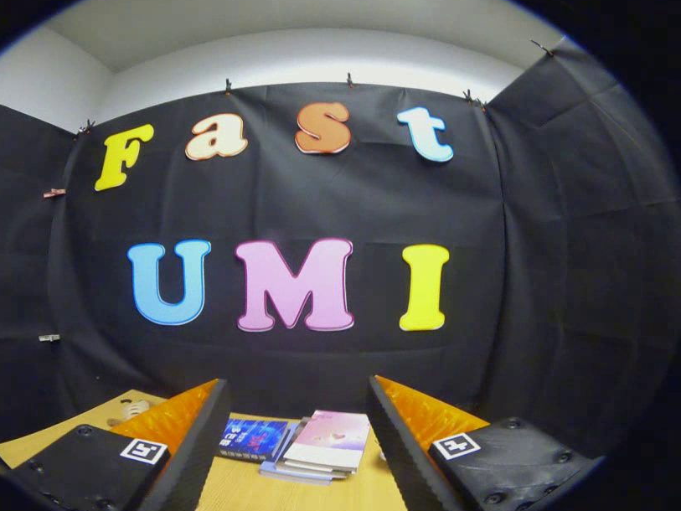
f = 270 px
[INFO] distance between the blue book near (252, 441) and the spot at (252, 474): 10.2 cm
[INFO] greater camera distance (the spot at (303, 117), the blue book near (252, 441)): The spot at (303, 117)
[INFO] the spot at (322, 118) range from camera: 91.8 cm
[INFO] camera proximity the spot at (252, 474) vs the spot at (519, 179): The spot at (252, 474)
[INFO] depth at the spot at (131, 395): 69.3 cm
